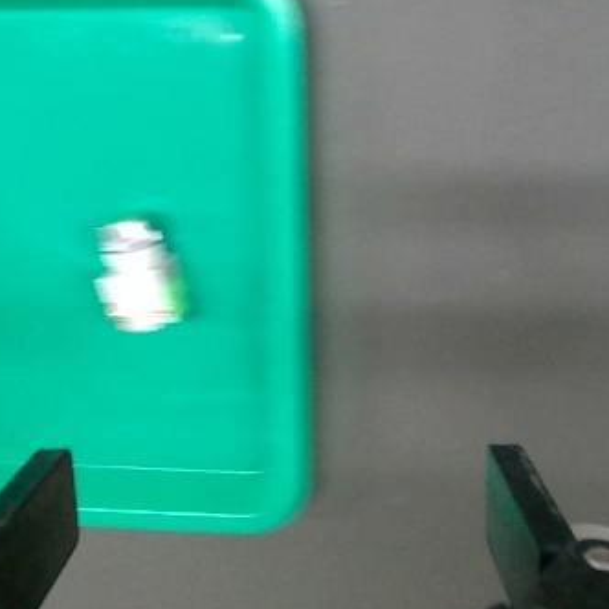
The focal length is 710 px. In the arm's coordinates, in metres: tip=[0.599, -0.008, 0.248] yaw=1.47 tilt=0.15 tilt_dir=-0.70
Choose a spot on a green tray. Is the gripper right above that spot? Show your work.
Green tray: pixel (15, 107)
Spot straight below the gripper: (348, 240)
Gap right in the image ≈ -0.189 m
Gap up in the image ≈ 0.080 m
Image right, in the arm's axes = (cos(yaw), sin(yaw)) = (cos(1.47), sin(1.47)) = (0.101, 0.995)
Image up, in the arm's axes = (-sin(yaw), cos(yaw)) = (-0.995, 0.101)
Move = gap right × image right + gap up × image up = -0.189 × (0.101, 0.995) + 0.080 × (-0.995, 0.101) = (-0.099, -0.180) m
Target = tip + move = (0.599, -0.008) + (-0.099, -0.180) = (0.500, -0.188) m
Distance to move = √((-0.099)² + (-0.180)²) = 0.205 m
Lined up (within 0.02 m)? 0.205 ≥ 0.02, so no
